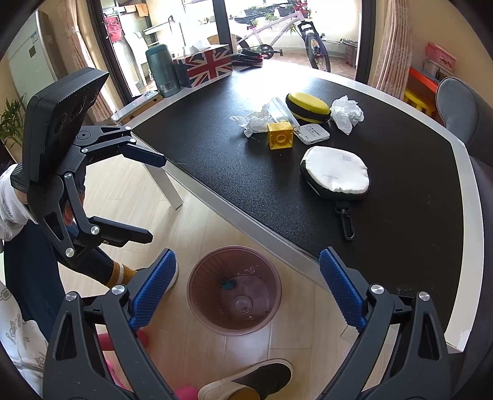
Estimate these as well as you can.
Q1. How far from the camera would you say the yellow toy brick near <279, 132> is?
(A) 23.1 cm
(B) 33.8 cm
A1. A

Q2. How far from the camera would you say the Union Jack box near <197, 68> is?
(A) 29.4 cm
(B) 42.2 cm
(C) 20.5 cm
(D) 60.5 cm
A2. B

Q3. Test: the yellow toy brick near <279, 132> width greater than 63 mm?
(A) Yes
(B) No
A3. B

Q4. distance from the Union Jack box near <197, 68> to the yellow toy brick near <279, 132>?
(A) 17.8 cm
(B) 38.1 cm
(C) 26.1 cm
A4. B

